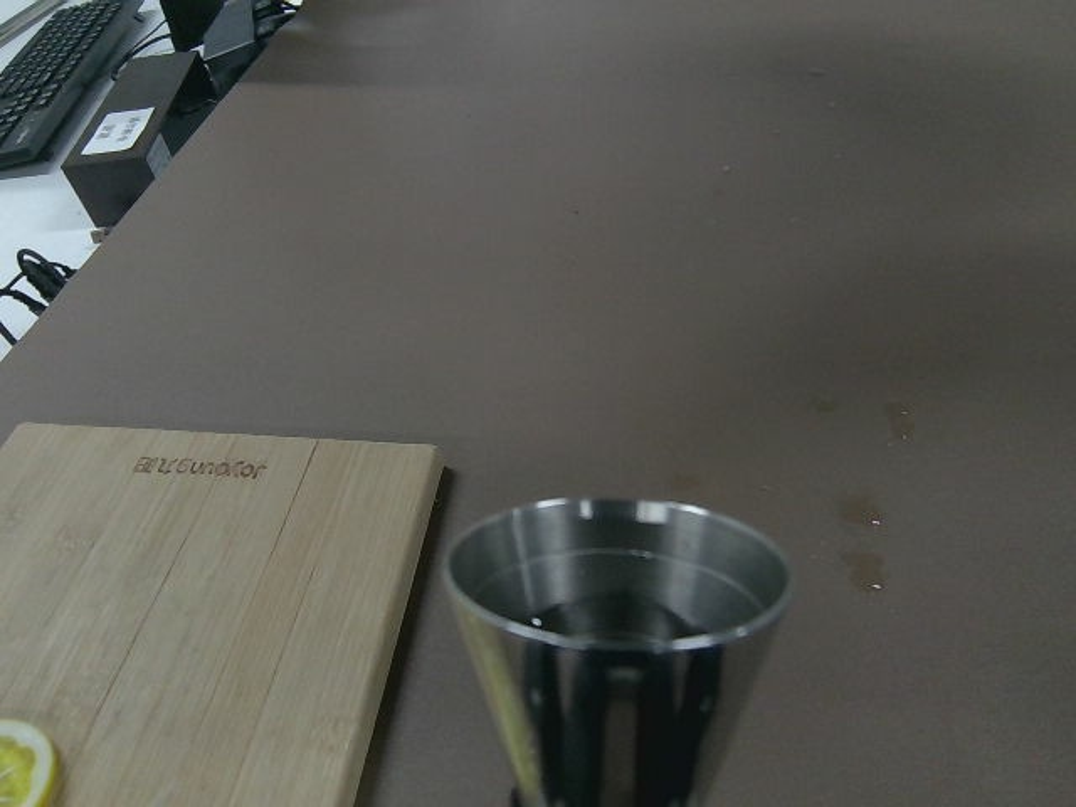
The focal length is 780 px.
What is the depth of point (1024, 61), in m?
0.621
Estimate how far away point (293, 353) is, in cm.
47.0
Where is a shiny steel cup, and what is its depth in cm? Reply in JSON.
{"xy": [617, 621], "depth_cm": 13.0}
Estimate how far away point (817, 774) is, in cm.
29.0
